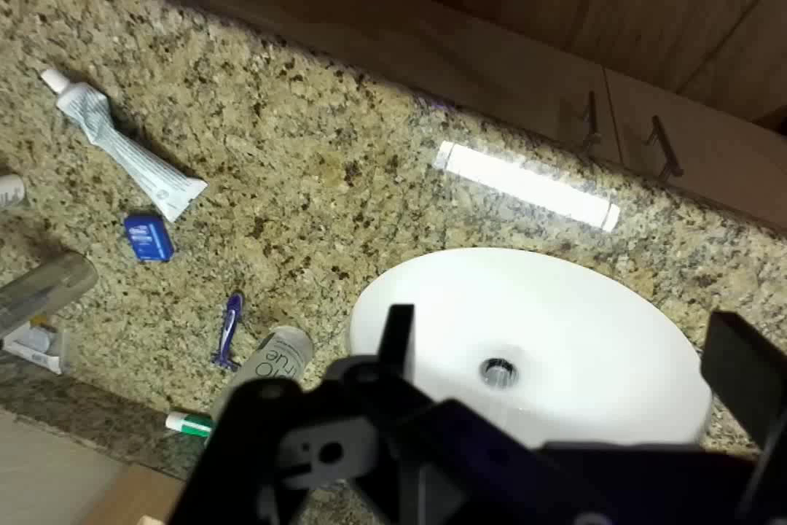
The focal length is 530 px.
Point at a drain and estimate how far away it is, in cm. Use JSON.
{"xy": [497, 370], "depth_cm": 64.0}
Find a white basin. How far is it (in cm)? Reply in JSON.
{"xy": [513, 305], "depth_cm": 57.8}
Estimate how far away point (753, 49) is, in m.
1.223
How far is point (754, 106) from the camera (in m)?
1.277
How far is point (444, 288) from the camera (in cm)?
58.4
